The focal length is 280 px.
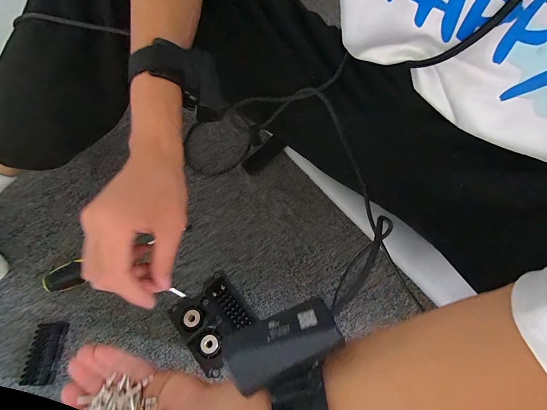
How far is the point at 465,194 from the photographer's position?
241mm

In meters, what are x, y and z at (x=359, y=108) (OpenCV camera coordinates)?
(0.094, -0.105, 0.312)

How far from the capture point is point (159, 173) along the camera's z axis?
0.784 ft

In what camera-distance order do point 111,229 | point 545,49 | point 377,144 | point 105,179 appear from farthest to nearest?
point 105,179, point 377,144, point 111,229, point 545,49

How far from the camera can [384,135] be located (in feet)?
0.988

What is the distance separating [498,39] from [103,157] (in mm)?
534

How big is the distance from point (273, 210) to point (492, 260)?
281 millimetres

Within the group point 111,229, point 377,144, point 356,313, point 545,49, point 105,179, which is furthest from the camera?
point 105,179

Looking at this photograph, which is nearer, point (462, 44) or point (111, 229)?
point (462, 44)

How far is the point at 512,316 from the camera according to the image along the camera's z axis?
0.149 metres

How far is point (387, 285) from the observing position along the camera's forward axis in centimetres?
38.8

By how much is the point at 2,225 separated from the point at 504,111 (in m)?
0.643

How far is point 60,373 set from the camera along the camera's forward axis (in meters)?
0.351

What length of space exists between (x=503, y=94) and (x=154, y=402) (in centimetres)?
34.3

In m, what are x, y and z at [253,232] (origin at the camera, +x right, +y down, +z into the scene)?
(-0.030, 0.041, 0.428)

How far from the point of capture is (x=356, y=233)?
41.9 centimetres

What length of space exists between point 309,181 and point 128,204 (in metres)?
0.298

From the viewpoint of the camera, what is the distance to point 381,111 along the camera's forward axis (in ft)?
0.972

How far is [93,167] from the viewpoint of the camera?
1.585 feet

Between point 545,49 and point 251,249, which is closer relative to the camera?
point 545,49

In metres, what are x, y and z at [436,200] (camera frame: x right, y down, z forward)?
(0.150, -0.004, 0.262)

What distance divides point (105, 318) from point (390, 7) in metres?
0.461

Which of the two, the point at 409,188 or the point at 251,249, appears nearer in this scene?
the point at 409,188
